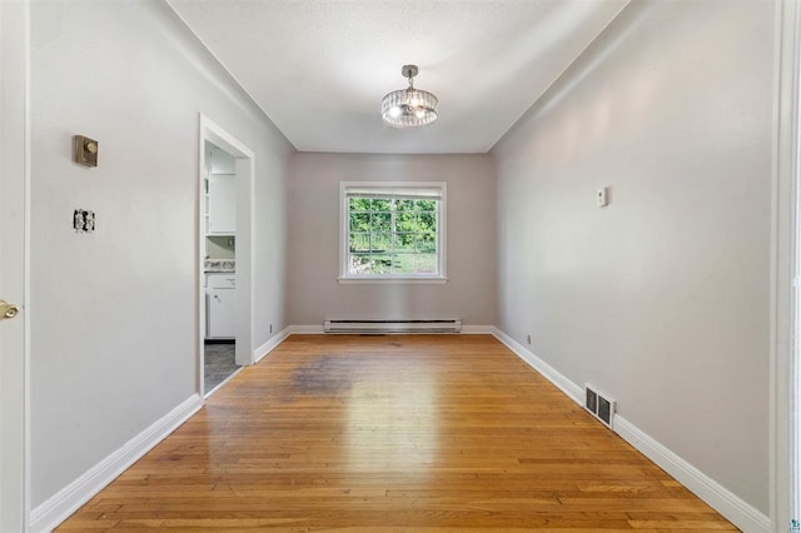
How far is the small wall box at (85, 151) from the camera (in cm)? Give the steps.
Edge pixels: (85, 136), (85, 166)
Real size: about 13.9 cm
Size in the image = 166 - 136 = 30 px
Focal length: about 340 px
Distance from the camera = focal length * real size / size in the image = 340 * 13.9 / 30 = 157.5 cm
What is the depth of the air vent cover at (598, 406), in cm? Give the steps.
Edge pixels: (586, 384), (612, 428)
Real size: about 35.7 cm
Size in the image = sqrt((612 - 586)^2 + (428 - 384)^2) = 51 px
Distance from the camera = focal length * real size / size in the image = 340 * 35.7 / 51 = 238.0 cm
